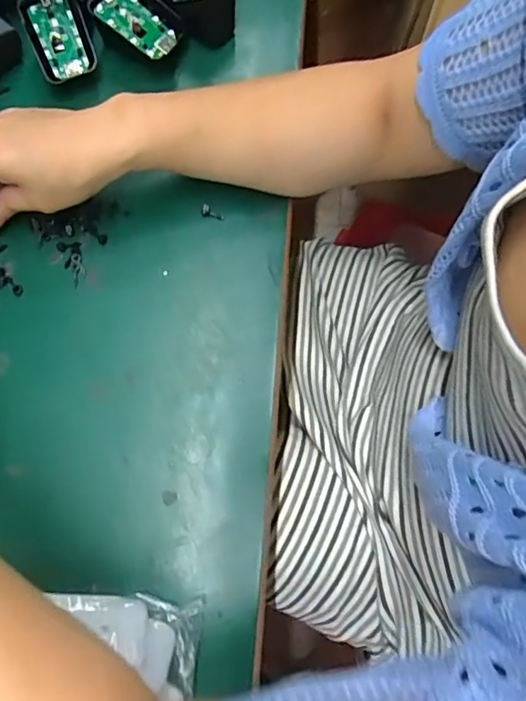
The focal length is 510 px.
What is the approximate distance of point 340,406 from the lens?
46.0cm

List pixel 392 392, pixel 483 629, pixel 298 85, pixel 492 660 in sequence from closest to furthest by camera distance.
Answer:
pixel 492 660 < pixel 483 629 < pixel 298 85 < pixel 392 392

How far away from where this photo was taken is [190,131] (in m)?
0.311

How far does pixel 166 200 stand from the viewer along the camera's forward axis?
14.55 inches

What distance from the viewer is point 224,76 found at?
415 millimetres

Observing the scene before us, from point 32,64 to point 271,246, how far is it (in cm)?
25.5

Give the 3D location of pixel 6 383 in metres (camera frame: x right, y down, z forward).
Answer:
(-0.178, 0.022, 0.337)

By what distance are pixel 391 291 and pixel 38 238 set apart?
321 millimetres

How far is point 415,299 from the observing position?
486 mm

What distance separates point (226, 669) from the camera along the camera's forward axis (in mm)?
384

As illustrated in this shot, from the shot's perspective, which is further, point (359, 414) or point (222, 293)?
point (359, 414)

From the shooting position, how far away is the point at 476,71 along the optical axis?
0.288 meters

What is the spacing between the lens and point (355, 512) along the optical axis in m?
0.414

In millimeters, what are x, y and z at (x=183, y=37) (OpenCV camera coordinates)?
(-64, -246, 395)

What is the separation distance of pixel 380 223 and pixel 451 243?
1.500ft

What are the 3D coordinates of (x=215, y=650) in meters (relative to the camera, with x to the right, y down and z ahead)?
(-0.038, 0.230, 0.391)

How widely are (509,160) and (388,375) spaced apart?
226mm

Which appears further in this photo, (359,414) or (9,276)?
(359,414)

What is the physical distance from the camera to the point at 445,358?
380 millimetres

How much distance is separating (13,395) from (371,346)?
30.6 centimetres

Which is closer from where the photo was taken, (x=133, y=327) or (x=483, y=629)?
(x=483, y=629)

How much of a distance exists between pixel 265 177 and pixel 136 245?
103mm

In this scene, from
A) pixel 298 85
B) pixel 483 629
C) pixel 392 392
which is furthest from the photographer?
pixel 392 392
